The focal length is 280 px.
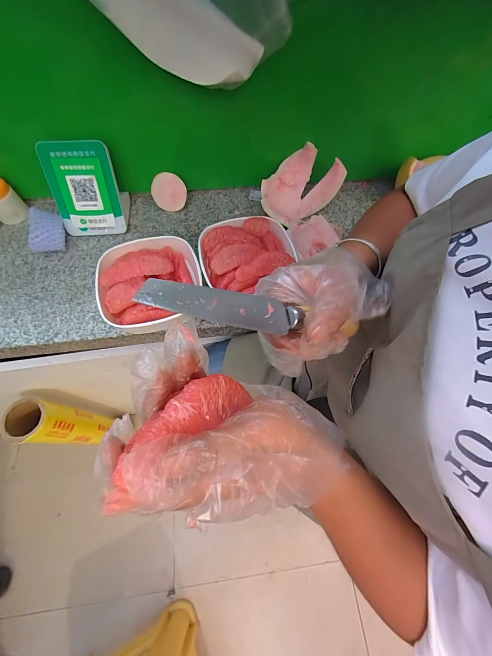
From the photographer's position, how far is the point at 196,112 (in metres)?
0.441

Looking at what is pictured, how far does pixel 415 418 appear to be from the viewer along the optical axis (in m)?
0.185

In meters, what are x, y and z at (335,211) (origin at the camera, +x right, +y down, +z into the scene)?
(0.195, -0.259, 0.590)

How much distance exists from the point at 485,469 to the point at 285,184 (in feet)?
1.794

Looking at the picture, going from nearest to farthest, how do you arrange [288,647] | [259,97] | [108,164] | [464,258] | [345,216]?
[464,258] < [259,97] < [108,164] < [345,216] < [288,647]

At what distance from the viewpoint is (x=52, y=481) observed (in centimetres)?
108.7

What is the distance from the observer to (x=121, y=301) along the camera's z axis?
43.8cm

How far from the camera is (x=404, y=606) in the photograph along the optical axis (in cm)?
23.1

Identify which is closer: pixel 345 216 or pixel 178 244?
pixel 178 244

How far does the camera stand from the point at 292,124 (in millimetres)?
507

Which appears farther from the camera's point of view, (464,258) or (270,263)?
(270,263)

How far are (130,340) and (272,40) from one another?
48.4 cm

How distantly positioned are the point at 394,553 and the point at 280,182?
0.570m

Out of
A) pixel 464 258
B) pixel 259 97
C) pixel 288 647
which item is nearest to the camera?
pixel 464 258

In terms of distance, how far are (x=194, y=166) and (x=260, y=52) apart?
265mm

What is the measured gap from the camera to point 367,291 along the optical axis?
0.709ft

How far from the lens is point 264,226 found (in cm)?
50.2

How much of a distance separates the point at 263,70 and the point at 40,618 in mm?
1509

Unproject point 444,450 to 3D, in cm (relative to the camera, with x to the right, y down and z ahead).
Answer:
(11.8, 7.1, 17.2)

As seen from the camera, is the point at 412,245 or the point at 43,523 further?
the point at 43,523

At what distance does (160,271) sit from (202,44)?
30.5cm

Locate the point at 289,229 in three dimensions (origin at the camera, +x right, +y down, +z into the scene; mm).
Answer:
(82, -186, 507)

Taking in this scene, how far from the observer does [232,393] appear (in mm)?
197
